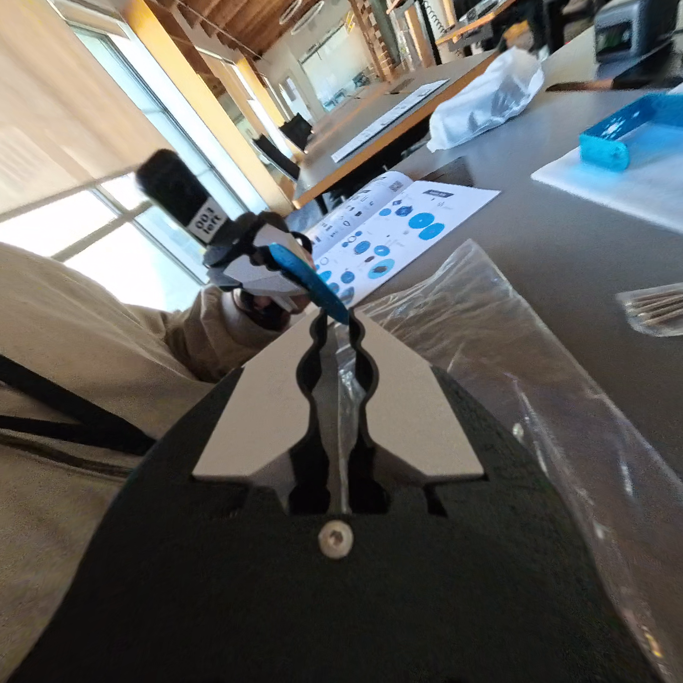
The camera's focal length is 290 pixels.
1. Estimate the real-world distance between the grey table at 554,229 and point 163,241. [m] Leave out the unit.
3.281
2. Of the open instruction booklet at 406,229 and point 163,241, is the latter farther from the camera?
Yes
3. What distance separates the grey table at 554,229 from the camera in m? Leave out the unit.
0.263
4. Is point 25,213 nearer to the camera than point 669,339, or the other way round?
point 669,339
